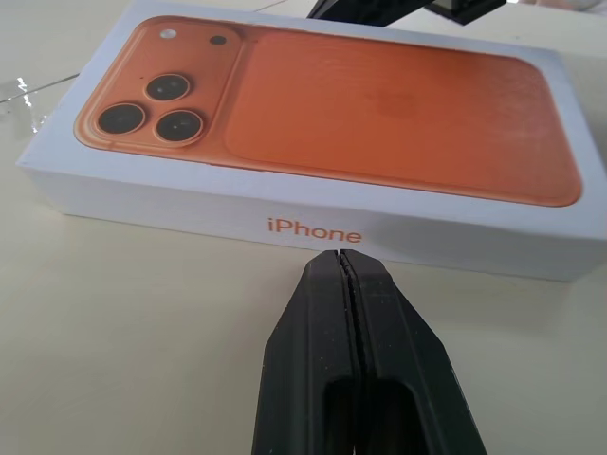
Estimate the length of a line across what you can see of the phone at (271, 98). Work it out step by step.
True span ~ 15.0 cm
Opposite edges: (103, 78), (565, 135)
Span in pixels = sqrt((565 - 103)**2 + (135 - 78)**2) = 466 px
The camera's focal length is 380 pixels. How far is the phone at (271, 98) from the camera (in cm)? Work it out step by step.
Distance = focal length * true span / span in pixels = 380 * 15.0 / 466 = 12.2 cm
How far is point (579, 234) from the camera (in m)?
0.094
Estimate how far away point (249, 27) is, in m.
0.137
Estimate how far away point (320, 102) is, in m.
0.116
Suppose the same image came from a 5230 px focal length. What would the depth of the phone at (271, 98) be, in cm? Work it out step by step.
Distance = focal length * true span / span in pixels = 5230 * 15.0 / 466 = 168.3 cm
